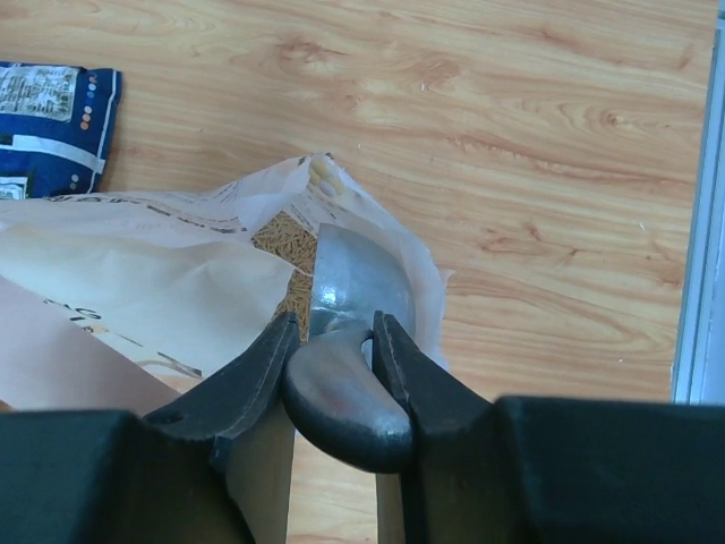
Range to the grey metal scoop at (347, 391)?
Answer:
Depth: 8.6 cm.
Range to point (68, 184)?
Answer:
Depth: 34.1 cm.
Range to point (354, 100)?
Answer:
Depth: 40.8 cm.
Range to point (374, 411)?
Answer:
Depth: 8.1 cm.
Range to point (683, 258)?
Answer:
Depth: 43.7 cm.
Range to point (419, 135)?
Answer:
Depth: 41.3 cm.
